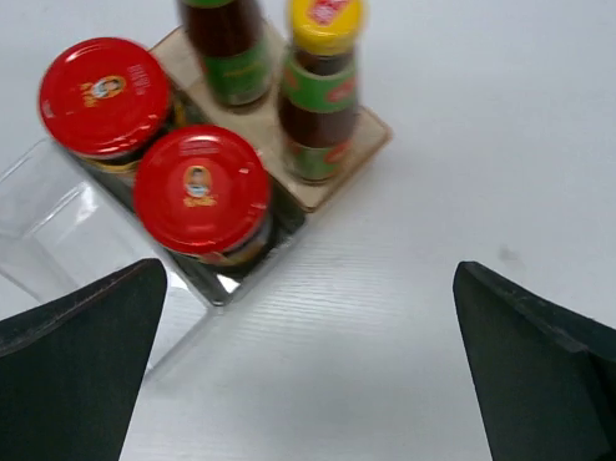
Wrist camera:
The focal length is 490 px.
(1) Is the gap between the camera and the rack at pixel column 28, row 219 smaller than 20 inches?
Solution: Yes.
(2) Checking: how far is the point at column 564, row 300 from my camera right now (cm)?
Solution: 36.7
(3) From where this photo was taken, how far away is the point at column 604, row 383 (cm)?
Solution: 6.9
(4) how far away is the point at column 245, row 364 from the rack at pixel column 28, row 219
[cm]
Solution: 19.2
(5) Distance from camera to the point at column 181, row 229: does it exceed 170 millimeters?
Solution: Yes.
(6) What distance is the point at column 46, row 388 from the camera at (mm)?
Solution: 91
